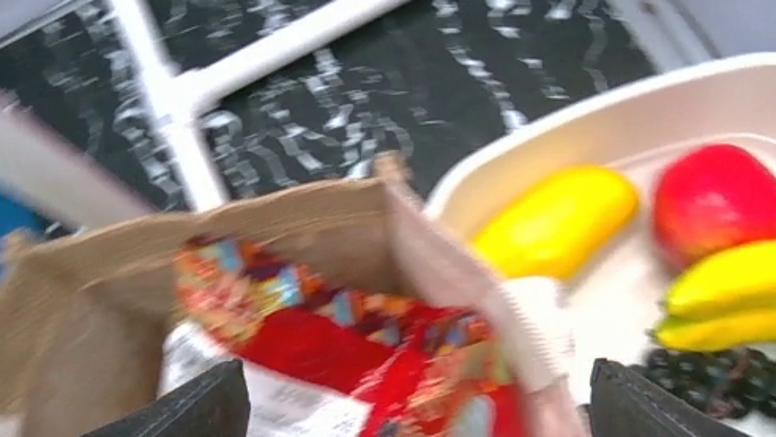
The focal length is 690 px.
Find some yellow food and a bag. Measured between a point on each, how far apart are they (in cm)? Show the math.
Yellow food: pixel (548, 234), depth ≈ 42.5 cm
Bag: pixel (63, 362), depth ≈ 26.8 cm
Difference across the image ≈ 22.8 cm
Depth difference = 42.5 - 26.8 = 15.7 cm
Total distance = √(difference across the image² + depth difference²) = √(22.8² + 15.7²) = 27.7 cm
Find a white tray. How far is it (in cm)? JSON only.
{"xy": [770, 101], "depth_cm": 42.2}
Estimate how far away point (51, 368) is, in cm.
26.4
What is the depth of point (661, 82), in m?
0.41
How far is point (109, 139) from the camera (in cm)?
56.4
